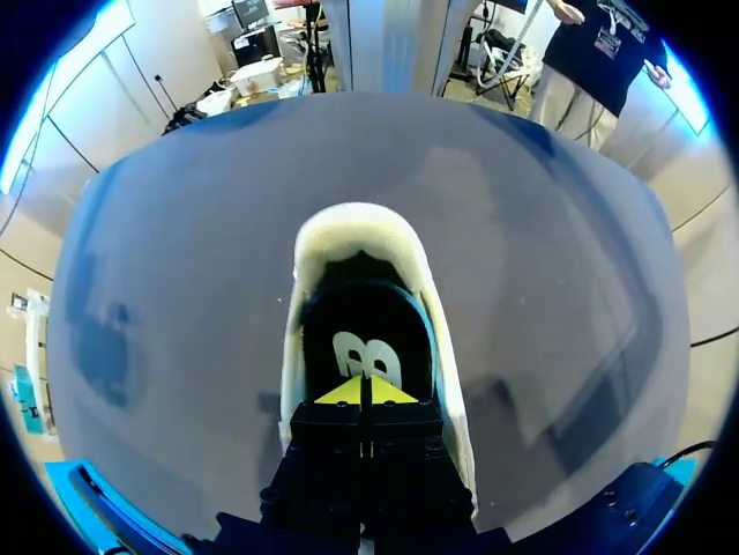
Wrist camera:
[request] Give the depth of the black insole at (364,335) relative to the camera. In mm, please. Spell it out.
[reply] one hundred three millimetres
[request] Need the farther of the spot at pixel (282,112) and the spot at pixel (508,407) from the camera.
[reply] the spot at pixel (282,112)
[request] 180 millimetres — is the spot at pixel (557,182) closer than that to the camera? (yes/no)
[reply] no
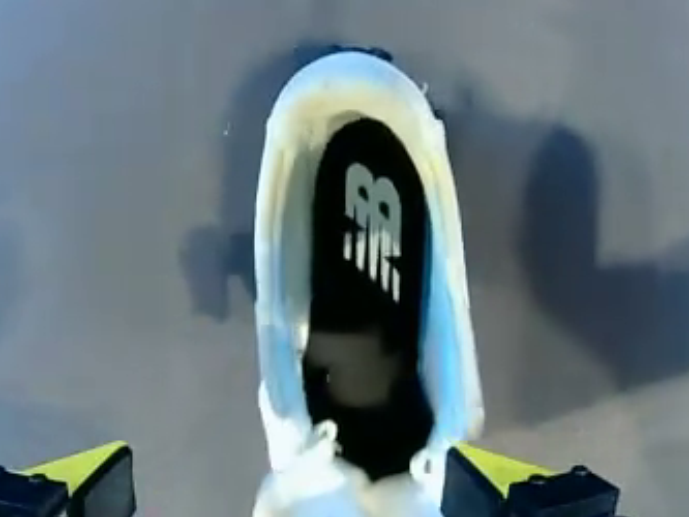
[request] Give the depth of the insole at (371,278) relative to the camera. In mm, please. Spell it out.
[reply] one hundred ninety-eight millimetres
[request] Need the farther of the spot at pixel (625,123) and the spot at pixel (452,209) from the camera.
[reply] the spot at pixel (625,123)
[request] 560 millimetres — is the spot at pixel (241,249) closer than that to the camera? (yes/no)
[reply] yes
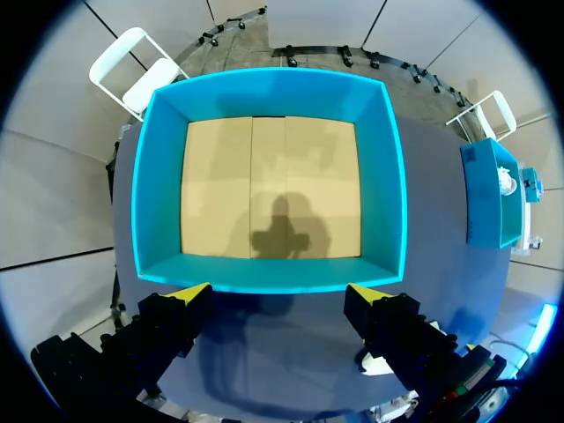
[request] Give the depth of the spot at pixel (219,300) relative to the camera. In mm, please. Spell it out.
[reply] three hundred forty-two millimetres
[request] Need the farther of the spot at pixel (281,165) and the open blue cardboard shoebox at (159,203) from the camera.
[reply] the spot at pixel (281,165)
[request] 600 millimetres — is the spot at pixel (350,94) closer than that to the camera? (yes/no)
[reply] yes
